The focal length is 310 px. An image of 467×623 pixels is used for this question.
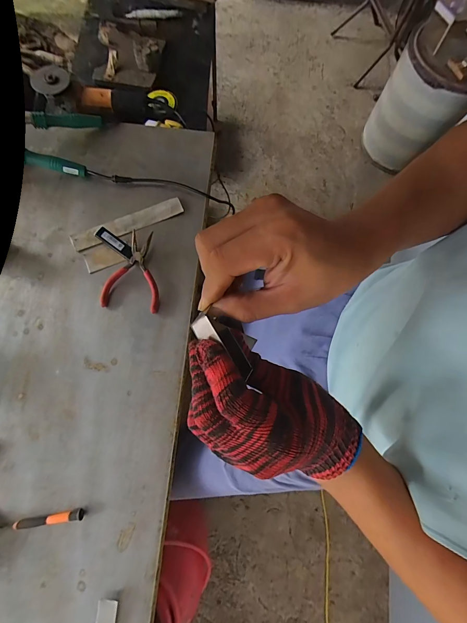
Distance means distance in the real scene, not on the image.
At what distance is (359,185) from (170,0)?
1.085 m

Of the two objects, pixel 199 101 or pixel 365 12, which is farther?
pixel 365 12

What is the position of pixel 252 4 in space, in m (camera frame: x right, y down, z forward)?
(0.115, -1.850, 1.851)

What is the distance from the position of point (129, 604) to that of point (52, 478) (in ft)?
0.683

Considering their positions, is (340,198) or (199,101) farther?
(340,198)

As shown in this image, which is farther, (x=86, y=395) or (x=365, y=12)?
(x=365, y=12)

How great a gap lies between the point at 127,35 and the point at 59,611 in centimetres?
133.7

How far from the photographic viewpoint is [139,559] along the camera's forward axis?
1.461 ft

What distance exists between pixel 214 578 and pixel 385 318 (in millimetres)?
1199

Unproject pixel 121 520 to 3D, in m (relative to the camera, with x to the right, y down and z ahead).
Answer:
(-0.168, 0.314, 0.461)

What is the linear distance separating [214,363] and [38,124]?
66.7cm

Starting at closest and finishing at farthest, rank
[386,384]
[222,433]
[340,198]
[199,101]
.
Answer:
[222,433] → [386,384] → [199,101] → [340,198]

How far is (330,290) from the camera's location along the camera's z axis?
22.1 centimetres

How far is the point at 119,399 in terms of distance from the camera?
501mm

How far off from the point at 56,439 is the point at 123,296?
0.254 meters

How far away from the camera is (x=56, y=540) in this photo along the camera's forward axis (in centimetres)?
44.4

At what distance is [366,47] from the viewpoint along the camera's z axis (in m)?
1.855

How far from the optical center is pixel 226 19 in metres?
1.809

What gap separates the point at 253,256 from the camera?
0.193m

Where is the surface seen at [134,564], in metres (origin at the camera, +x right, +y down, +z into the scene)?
(-0.143, 0.365, 0.444)

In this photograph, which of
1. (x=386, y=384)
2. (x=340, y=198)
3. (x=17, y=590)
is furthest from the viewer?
(x=340, y=198)

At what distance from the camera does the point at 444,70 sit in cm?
119.7

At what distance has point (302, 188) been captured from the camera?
1548mm
